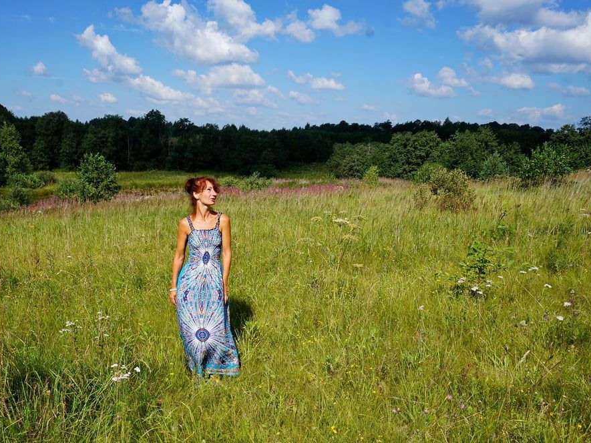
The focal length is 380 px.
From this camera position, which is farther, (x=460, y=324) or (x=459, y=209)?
(x=459, y=209)

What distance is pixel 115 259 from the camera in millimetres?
6123

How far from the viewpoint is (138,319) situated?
4207 millimetres

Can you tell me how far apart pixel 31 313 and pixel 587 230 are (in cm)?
845

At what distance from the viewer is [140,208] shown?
11.1m

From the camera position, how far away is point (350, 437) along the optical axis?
262cm

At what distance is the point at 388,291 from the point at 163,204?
8.85 m

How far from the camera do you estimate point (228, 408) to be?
290cm

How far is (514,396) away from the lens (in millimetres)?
2880

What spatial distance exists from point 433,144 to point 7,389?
155ft

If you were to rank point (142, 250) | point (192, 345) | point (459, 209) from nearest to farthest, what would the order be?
1. point (192, 345)
2. point (142, 250)
3. point (459, 209)

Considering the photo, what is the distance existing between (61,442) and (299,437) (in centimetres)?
155

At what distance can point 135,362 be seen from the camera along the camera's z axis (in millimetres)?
3116

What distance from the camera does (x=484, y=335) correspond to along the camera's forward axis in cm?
376

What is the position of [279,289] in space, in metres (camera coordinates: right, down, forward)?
(-0.22, 0.92, 5.04)

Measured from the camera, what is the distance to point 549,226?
22.7ft

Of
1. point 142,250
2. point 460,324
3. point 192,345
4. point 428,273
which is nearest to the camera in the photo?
point 192,345

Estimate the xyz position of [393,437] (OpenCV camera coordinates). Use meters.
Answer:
(0.67, 1.48, 2.59)

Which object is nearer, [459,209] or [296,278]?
[296,278]

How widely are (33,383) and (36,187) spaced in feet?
188

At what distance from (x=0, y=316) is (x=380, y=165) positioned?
48.9m

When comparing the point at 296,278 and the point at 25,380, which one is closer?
the point at 25,380

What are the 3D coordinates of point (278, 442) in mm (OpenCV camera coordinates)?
(-118, 1495, 2532)
